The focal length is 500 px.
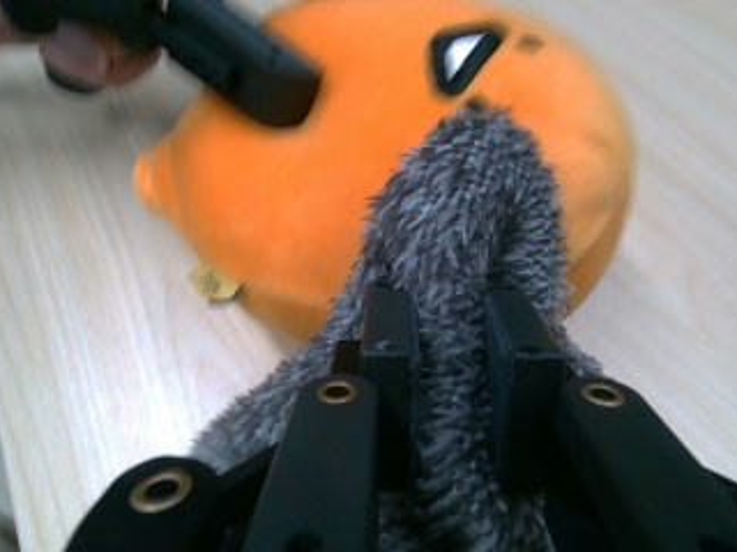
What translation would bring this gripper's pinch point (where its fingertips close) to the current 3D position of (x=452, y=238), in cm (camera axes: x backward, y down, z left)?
(2.0, -1.3, -0.2)

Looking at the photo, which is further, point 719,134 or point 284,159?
point 719,134

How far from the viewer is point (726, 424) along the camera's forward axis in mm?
162

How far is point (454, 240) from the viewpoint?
0.091 meters

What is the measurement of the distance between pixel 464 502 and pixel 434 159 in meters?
0.062

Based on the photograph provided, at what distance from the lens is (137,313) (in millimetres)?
194

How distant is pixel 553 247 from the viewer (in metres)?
0.100

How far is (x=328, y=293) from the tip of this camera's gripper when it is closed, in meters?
0.024

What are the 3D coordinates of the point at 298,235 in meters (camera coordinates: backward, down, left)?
(-0.115, -0.009, 0.016)

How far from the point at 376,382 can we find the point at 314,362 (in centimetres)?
2.6

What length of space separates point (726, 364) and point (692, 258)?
0.046 meters

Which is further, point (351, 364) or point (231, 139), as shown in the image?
point (231, 139)

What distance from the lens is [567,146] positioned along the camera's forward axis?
110 millimetres

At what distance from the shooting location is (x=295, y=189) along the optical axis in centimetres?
11.7

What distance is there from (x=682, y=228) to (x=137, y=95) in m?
0.271

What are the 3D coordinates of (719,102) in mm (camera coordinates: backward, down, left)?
(-248, -90, -181)

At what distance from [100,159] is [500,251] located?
21.4cm

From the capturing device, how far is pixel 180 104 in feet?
0.853

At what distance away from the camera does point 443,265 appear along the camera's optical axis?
9.1cm

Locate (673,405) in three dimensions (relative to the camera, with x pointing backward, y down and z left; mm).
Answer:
(-166, 45, -105)

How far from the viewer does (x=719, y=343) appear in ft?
0.582

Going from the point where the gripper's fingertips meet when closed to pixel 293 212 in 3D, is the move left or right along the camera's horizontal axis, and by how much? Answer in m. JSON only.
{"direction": "left", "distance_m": 0.031}

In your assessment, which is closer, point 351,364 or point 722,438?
point 351,364

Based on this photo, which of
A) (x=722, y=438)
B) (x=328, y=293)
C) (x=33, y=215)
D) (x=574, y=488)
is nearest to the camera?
(x=574, y=488)

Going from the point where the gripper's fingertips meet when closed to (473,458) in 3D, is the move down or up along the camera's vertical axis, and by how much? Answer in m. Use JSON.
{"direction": "down", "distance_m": 0.022}

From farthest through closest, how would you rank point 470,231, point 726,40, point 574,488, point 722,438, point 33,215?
point 726,40
point 33,215
point 722,438
point 470,231
point 574,488
